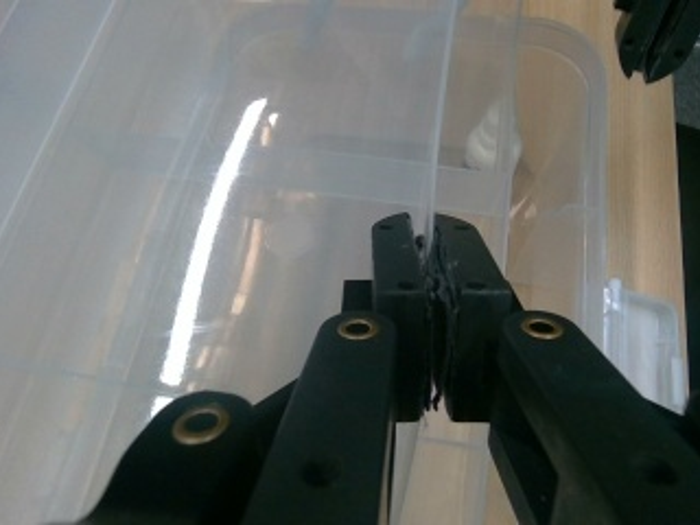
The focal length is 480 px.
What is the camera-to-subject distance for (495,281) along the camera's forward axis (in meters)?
0.08

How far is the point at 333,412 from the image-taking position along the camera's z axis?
5.9 cm

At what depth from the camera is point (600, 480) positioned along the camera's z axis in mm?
47

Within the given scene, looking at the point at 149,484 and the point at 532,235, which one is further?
the point at 532,235

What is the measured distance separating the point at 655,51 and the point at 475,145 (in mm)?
105

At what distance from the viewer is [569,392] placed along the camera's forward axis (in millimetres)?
60

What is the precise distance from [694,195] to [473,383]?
38.2 centimetres

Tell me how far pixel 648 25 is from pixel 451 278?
13.1 cm

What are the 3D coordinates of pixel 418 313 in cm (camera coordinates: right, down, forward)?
(1.2, 0.9, 8.3)

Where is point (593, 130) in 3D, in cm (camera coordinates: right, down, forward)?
(10.8, -5.9, 20.2)

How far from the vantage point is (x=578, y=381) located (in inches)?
2.42

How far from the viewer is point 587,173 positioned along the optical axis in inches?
7.71

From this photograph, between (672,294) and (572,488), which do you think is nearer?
(572,488)

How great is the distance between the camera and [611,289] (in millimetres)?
176

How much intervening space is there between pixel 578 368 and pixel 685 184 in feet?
1.30

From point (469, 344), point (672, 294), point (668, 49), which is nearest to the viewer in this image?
point (469, 344)

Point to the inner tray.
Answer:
[250,206]

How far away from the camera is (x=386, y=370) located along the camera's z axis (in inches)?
2.61
